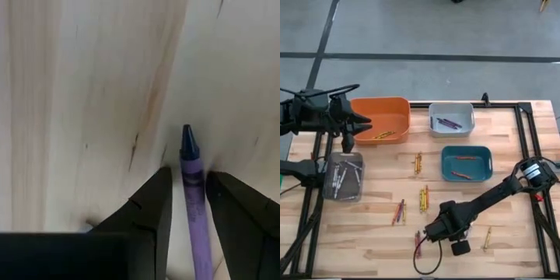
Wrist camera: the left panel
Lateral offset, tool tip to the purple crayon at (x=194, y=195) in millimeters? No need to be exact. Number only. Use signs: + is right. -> -2
